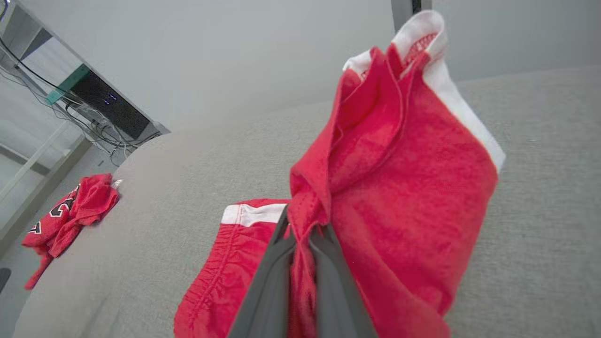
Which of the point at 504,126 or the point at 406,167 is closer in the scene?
the point at 406,167

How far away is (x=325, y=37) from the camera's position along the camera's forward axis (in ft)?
1.637

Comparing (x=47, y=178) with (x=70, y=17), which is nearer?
(x=70, y=17)

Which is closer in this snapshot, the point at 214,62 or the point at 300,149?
the point at 300,149

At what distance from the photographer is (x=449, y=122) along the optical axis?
0.121 m

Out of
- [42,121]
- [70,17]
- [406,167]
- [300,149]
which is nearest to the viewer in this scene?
[406,167]

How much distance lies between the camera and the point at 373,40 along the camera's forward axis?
47.6 centimetres

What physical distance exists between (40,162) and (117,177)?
2167 millimetres

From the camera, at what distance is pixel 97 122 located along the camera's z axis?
1.457 metres

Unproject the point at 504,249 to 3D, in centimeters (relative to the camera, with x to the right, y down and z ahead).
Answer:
(12.9, 3.9, 14.0)

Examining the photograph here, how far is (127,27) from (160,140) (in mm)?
377

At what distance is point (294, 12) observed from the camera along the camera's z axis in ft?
1.555

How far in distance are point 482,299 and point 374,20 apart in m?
0.506

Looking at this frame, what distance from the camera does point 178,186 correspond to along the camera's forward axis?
0.344m

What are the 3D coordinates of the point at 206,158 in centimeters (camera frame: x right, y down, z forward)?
(-14.5, -4.4, 35.9)

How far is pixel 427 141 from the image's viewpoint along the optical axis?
0.121 metres

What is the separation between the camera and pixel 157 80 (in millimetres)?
759

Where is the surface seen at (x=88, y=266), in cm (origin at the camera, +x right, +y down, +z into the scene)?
(-31.6, 12.0, 33.5)

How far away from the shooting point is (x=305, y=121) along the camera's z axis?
31.6 cm

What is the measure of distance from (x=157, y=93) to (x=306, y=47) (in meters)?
0.595

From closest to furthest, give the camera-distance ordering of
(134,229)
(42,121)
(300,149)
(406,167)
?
(406,167) → (300,149) → (134,229) → (42,121)

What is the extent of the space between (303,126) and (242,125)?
0.434ft

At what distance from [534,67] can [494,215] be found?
0.494m
